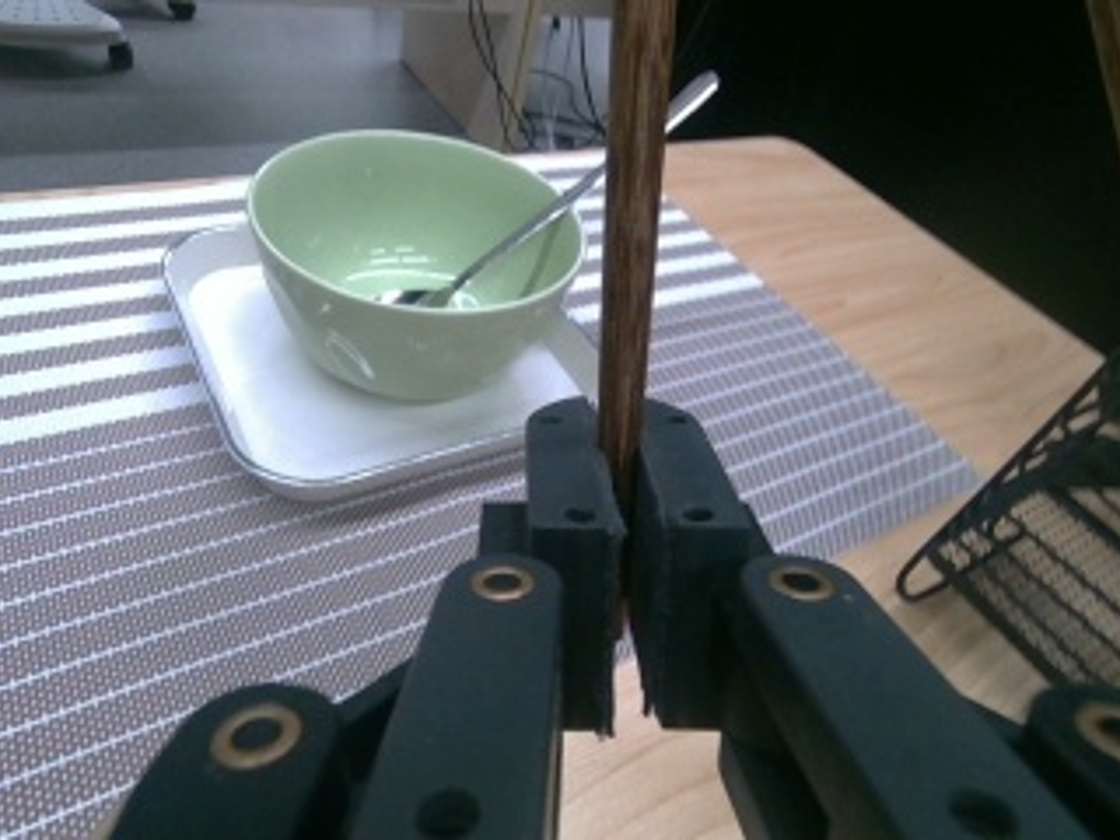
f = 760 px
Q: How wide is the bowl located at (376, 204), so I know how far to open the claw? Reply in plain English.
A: About 11.2 cm across.
